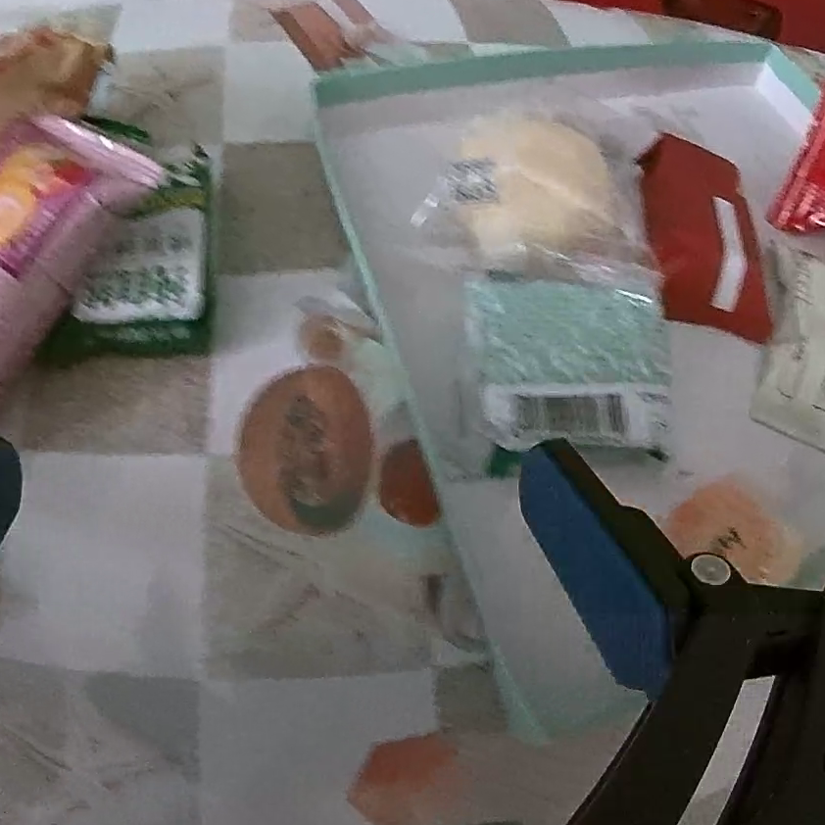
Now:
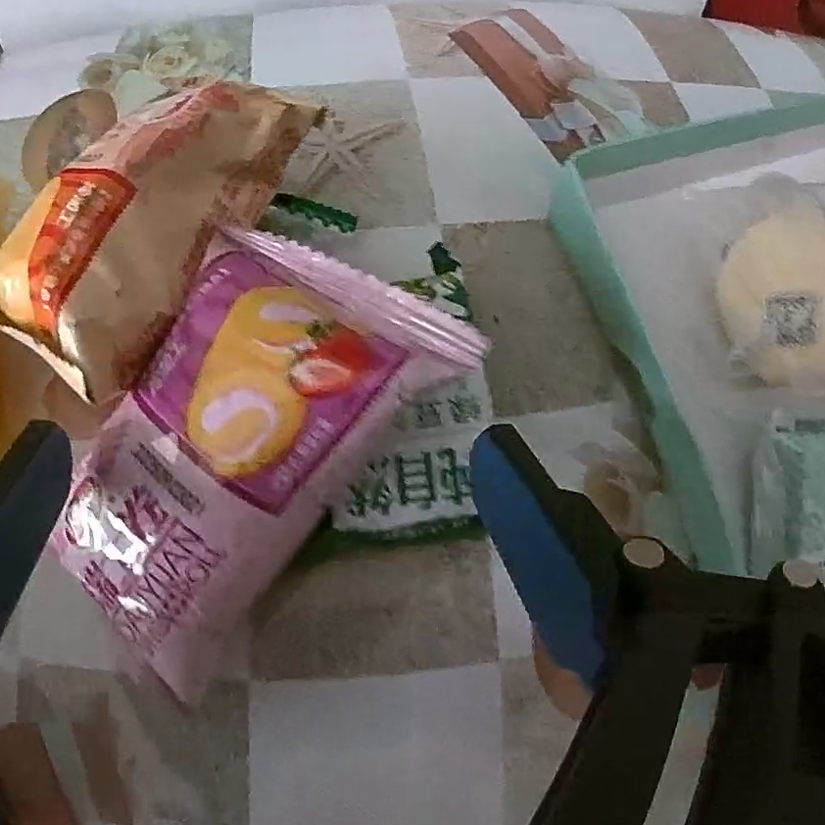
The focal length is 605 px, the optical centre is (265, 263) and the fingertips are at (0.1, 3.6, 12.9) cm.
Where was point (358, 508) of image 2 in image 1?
[92, 303]
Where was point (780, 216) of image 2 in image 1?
[510, 118]
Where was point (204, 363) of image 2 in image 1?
out of view
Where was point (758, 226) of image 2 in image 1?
[479, 123]
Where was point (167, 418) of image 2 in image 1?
out of view
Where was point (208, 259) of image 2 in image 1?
[12, 132]
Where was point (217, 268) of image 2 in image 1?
[14, 136]
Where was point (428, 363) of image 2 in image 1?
[120, 182]
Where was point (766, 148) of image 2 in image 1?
[546, 88]
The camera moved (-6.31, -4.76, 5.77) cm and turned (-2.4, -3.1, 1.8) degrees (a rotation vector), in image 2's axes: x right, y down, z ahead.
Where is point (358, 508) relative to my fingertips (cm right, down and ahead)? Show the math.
In image 1: (92, 303)
Lens distortion: large, but it has little effect on this depth
With the camera's turn undone = (92, 303) rotated by (2.4, 3.1, -1.8) degrees = (128, 282)
Disparity in x = 128 − 358 = -230 px
Pixels from centre = 128 − 265 = -137 px
Depth = (focal length × move right − pixels from centre × move ahead) / disparity = (605 × (-6.31) − (-137) × 5.77) / (-230) = (-3817.55 − (-790.49)) / (-230) = -3027.06 / (-230) = 13.2 cm
Right of the camera ≈ 2.2 cm
Down from the camera ≈ 5.7 cm
Offset = (right, down, depth) − fingertips = (2.2, 5.7, 13.2) − (0.1, 3.6, 12.9) = (2.1, 2.1, 0.3) cm
Between the fingers? no
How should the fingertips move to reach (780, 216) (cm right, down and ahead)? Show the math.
In image 1: (510, 118)
Lens distortion: too large to triangulate
Depth by eye ≈ 13.3 cm
Right of the camera ≈ 15.6 cm
Down from the camera ≈ -1.4 cm
Offset = (right, down, depth) − fingertips = (15.6, -1.4, 13.3) − (0.1, 3.6, 12.9) = (15.5, -5.0, 0.4) cm
Between the fingers? no
